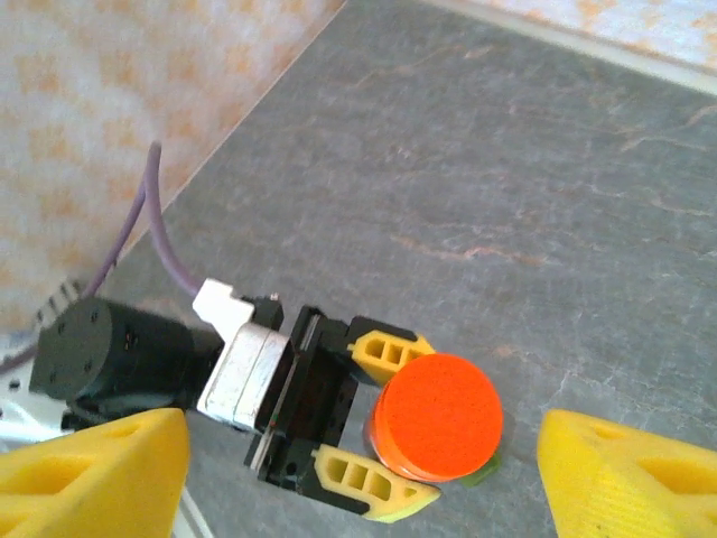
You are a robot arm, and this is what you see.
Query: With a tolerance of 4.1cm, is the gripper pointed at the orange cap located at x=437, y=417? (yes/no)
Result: No
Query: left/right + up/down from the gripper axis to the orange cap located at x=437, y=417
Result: Right 3.0cm / down 6.3cm
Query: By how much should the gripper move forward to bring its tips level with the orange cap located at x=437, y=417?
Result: ~6.6cm
